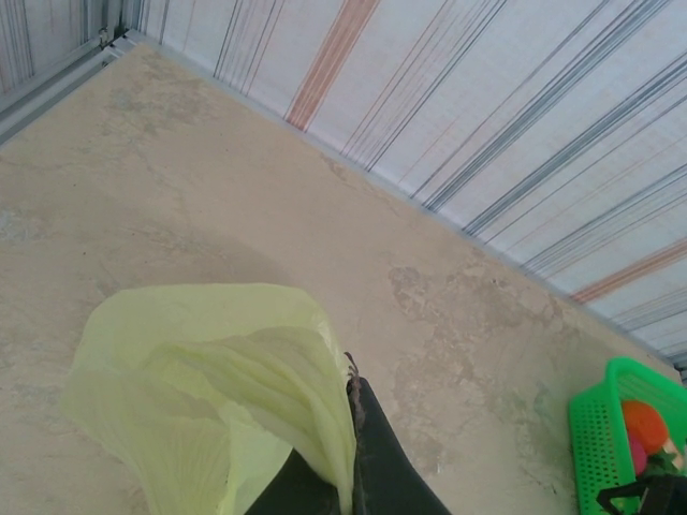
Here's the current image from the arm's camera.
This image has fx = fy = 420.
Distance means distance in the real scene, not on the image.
Now find how far the spot at pixel (636, 332) is from the spot at pixel (513, 453). Reply in plain English. Answer: They're about 48.1 cm apart.
need distance the spot at pixel (663, 129) to the spot at pixel (389, 92)
Reply in plain English. Answer: Roughly 35.8 cm.
For this image, is the camera closer to the spot at pixel (636, 332) or not, when compared with the spot at pixel (481, 107)? Answer: no
How far back from the lens is the spot at pixel (389, 92)? Reply in plain English. Answer: It's about 58.8 cm away.
How far is the spot at pixel (331, 293) from where the picture was taken? Reply in plain English. Answer: 51.5 cm or so.
Taking depth into account, what's the distance between the spot at pixel (331, 293) and the spot at pixel (474, 468)? Reply in plain English. Answer: Just about 26.7 cm.
Is the spot at pixel (474, 468) in excess of 30 cm from the lens? Answer: yes
Please tell me the depth of the spot at pixel (663, 129) as seen from the camera. Reply in plain English. Answer: 53.2 cm.
